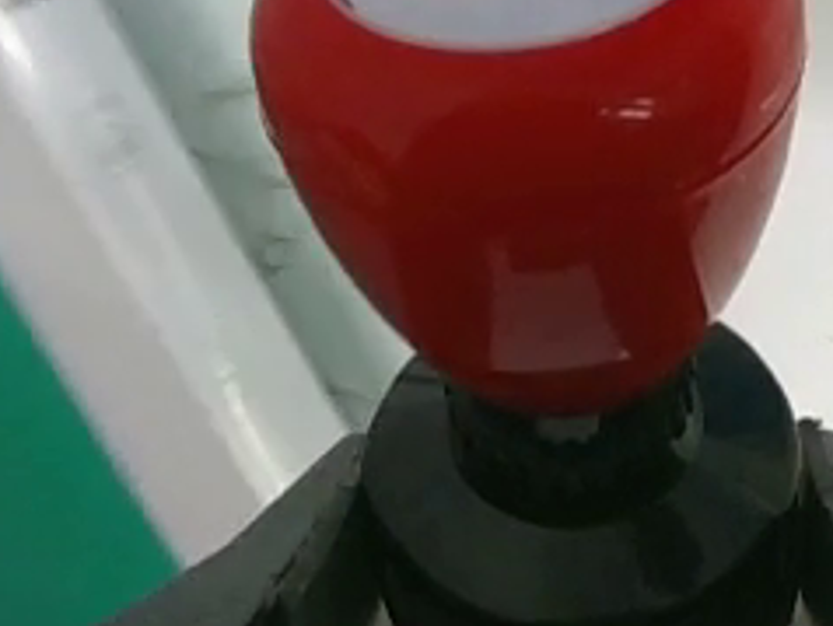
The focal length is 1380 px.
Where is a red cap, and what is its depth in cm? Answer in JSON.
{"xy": [526, 40], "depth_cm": 8.0}
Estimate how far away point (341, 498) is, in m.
0.122
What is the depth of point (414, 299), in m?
0.090
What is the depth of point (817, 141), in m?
0.250
